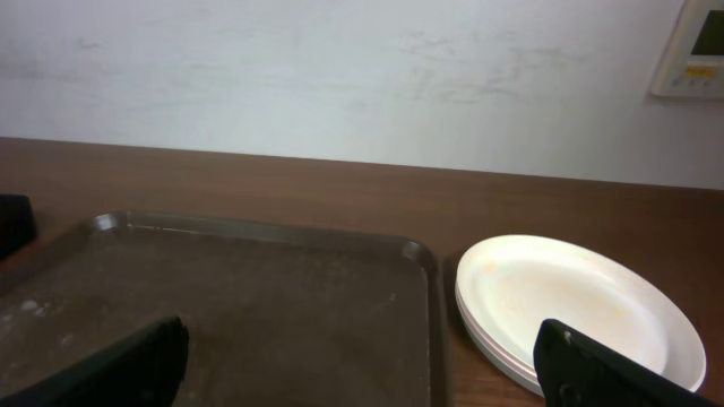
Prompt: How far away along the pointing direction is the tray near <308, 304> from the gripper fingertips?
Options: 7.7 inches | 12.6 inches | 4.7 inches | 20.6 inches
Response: 7.7 inches

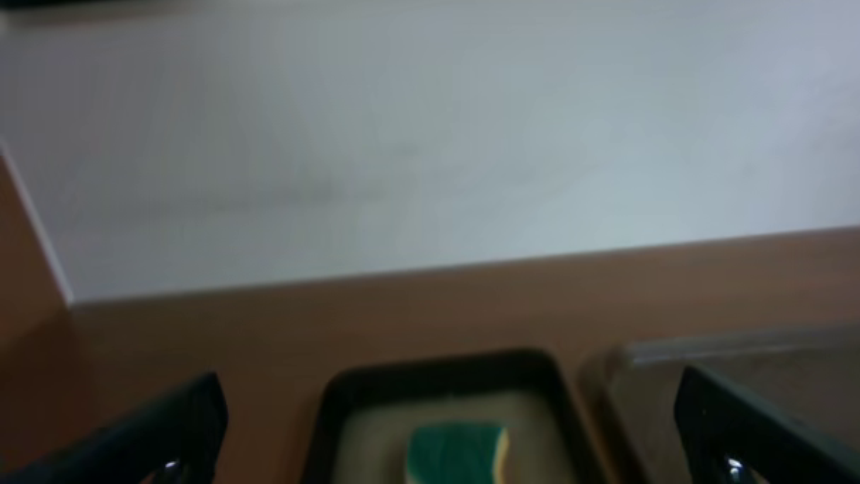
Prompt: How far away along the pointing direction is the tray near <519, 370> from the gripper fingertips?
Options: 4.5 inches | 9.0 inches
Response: 9.0 inches

